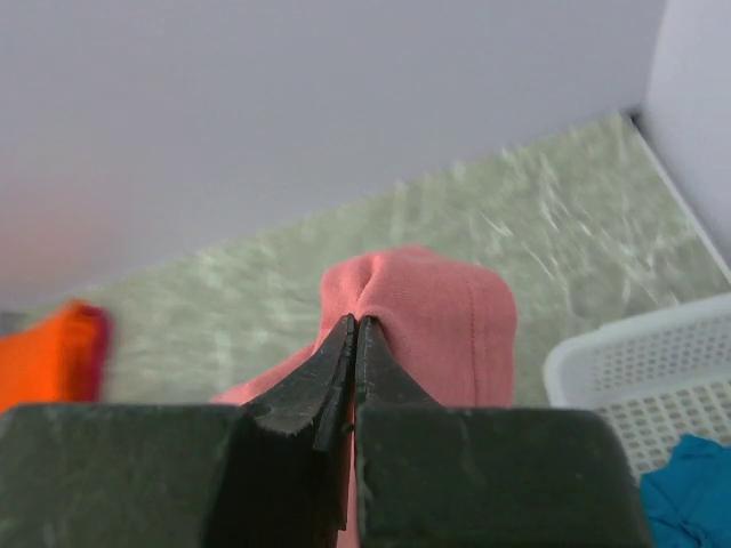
Work out how far the spot at <74, 323> is from the camera's viewpoint. In cm, please. Round it. Say it as you would aloud.
Answer: Seventy centimetres
Guess how far the spot at <221, 433> is from the lens. In cm, please. Round it. Say it as you would aloud.
Answer: Three centimetres
For the log: distance between the spot at <82, 231> and the spot at <668, 167>? In cm, please. Round it. Say it as you would aloud.
Answer: Eighty-seven centimetres
Depth of the spot at <234, 59> from the viewer? In cm, please. Round it. Say it as you would aloud.
Answer: Fifty-one centimetres
Depth to the spot at <661, 259>, please. In cm, please. Round it. Say it as you would aloud.
Answer: Fifty-two centimetres
Measure how far the spot at <661, 259> and the spot at <564, 226> are from each other. In cm, please. Round it. Say it as you would aloud.
Answer: Twelve centimetres
